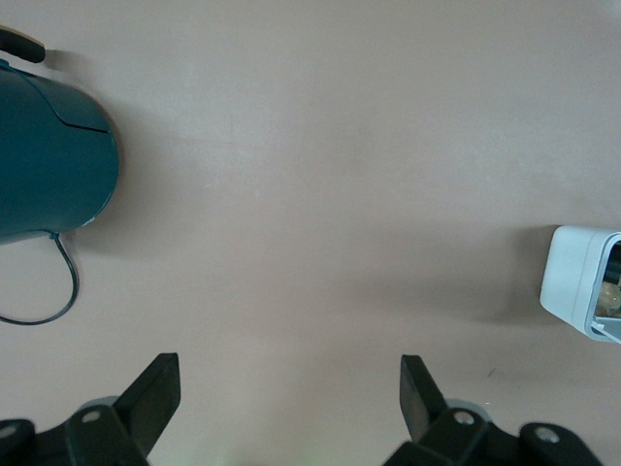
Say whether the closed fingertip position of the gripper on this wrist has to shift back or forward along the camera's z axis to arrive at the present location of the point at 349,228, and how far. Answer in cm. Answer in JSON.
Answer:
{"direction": "forward", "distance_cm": 43.9}

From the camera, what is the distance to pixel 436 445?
0.305 ft

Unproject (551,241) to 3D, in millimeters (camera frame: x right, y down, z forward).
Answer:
(386, 7, 606)

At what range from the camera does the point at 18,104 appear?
1.288 feet

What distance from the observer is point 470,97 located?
570 mm

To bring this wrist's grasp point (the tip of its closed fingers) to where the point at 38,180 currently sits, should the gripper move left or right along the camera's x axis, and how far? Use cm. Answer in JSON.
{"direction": "left", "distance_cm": 29.5}

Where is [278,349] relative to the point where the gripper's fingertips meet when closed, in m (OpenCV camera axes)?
(-0.048, 0.129, 0.472)

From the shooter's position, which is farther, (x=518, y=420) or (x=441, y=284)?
(x=518, y=420)

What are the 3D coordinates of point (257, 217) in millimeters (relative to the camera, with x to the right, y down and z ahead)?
(-89, -31, 600)

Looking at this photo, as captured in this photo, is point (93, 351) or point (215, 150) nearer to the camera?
point (215, 150)

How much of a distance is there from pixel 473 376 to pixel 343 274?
0.292 meters

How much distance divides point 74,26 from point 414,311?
0.685m

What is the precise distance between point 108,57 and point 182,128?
15.0 cm

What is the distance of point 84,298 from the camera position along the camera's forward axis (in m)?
0.622

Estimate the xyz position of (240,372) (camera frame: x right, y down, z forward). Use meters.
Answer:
(-0.126, 0.232, 0.643)

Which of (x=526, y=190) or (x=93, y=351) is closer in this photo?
(x=526, y=190)

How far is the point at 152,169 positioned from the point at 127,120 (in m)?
0.082

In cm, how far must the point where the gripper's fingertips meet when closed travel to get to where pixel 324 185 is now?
45.2

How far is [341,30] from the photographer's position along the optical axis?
21.83 inches

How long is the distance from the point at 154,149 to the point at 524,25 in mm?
588

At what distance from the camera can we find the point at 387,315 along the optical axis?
0.627m

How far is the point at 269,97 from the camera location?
0.570m

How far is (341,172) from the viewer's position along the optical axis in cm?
58.8

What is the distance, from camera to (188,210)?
59.8cm

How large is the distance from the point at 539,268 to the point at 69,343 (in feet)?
2.622
